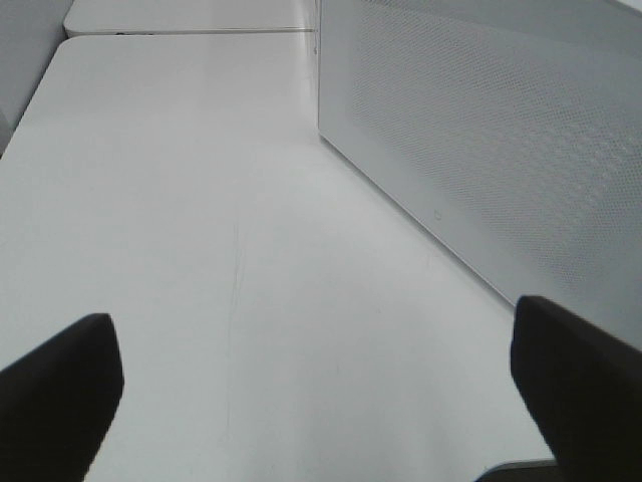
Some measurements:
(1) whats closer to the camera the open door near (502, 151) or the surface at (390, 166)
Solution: the open door near (502, 151)
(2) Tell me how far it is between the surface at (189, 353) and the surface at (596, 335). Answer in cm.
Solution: roughly 34.6 cm
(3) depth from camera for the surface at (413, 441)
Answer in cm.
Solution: roughly 35.2 cm
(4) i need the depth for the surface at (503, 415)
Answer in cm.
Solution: roughly 36.4 cm
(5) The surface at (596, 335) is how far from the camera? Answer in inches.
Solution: roughly 3.8 in
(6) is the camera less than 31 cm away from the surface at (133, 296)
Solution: no
